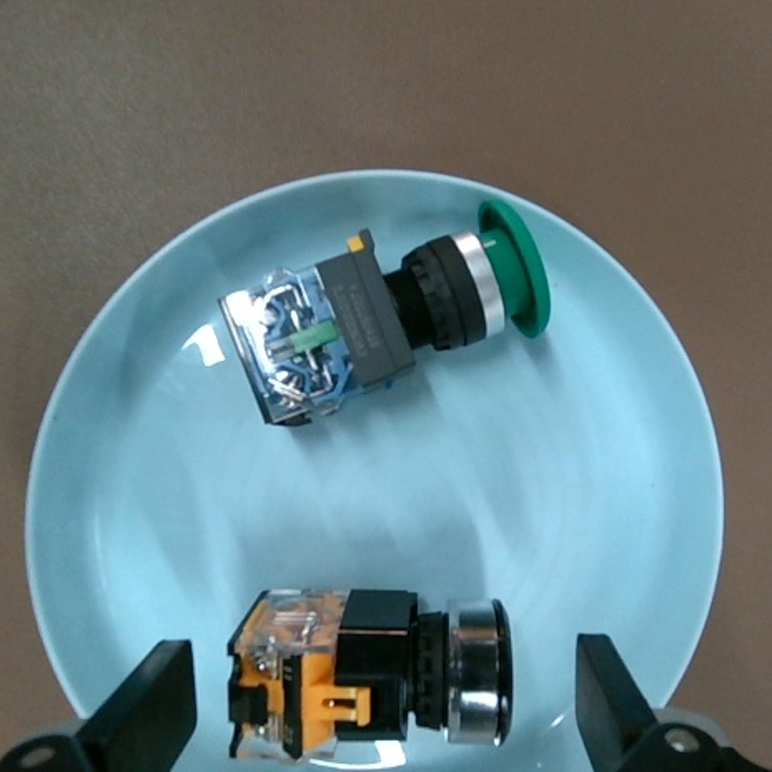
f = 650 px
<question>To centre the light blue plate at (591, 483) in view, should the wrist camera pan right or left?</question>
<answer>right</answer>
<question>The light blue plate at (591, 483) sits toward which compass direction, east or west, if this photo was taken with the camera level and looking north?</question>
<answer>east</answer>
